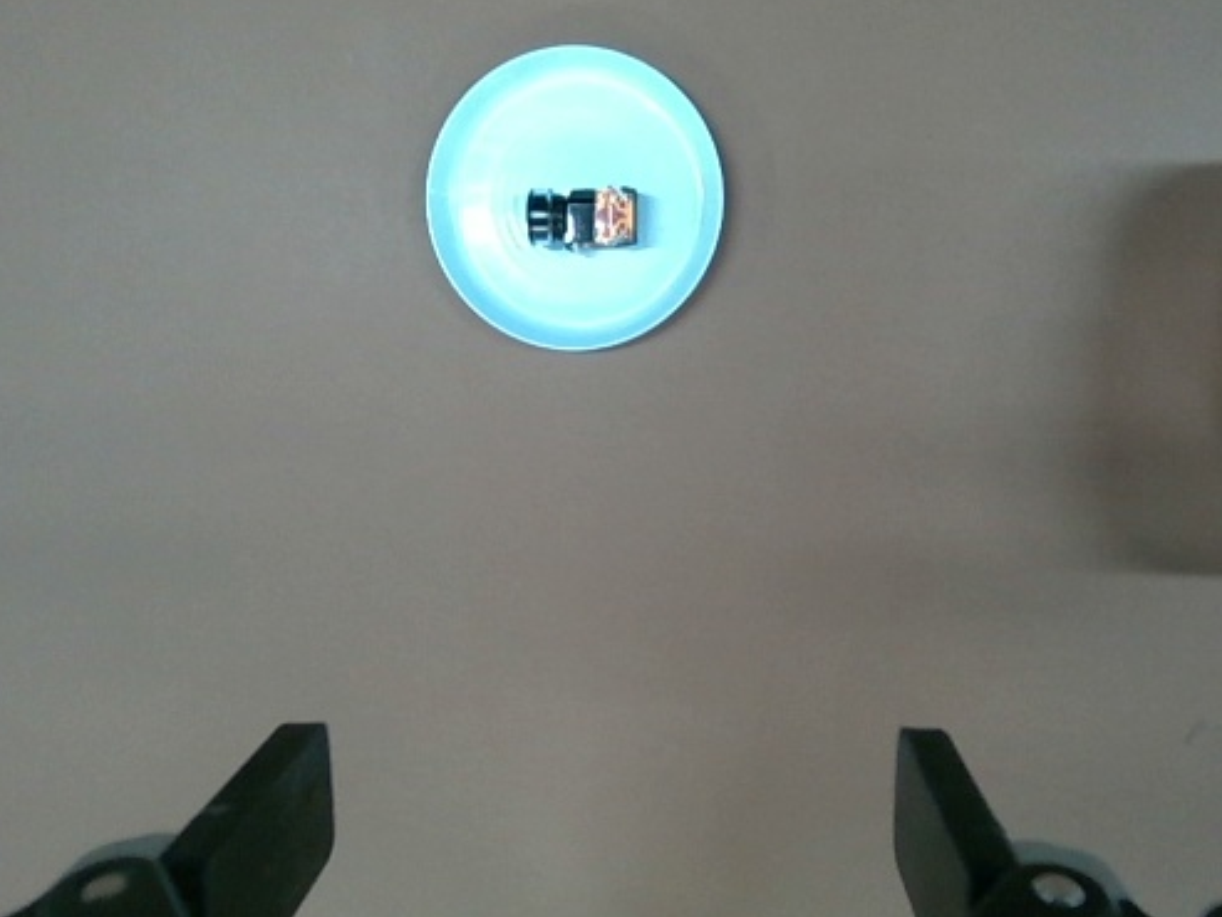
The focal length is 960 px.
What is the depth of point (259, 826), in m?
0.124
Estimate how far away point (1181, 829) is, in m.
0.635
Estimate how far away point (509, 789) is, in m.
0.660
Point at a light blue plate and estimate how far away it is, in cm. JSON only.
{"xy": [563, 120], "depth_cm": 59.7}
